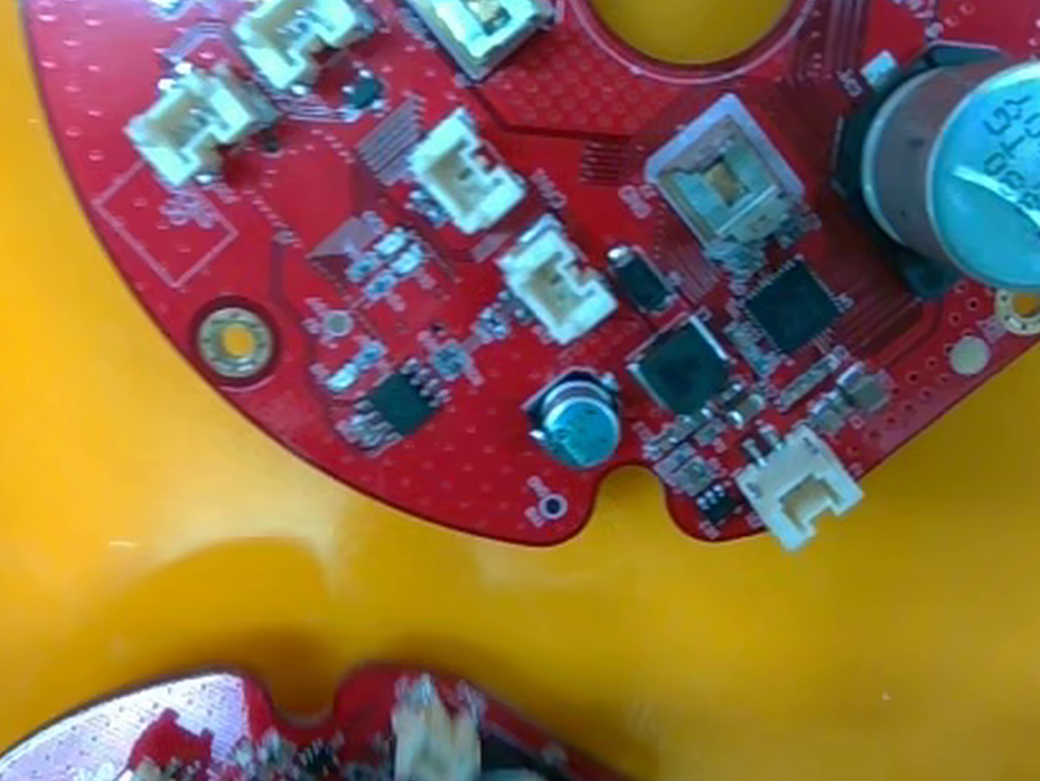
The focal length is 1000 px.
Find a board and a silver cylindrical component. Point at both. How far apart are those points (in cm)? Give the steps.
Board: pixel (316, 276), depth ≈ 8.4 cm
Silver cylindrical component: pixel (998, 174), depth ≈ 6.8 cm
Offset across the image ≈ 5.1 cm
Depth offset = 8.4 − 6.8 = 1.6 cm
Straight-line distance = √(offset across the image² + depth offset²) = √(5.1² + 1.6²) = 5.3 cm
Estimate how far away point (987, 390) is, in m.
0.097
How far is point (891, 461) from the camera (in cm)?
10.0
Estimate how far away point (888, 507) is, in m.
0.102
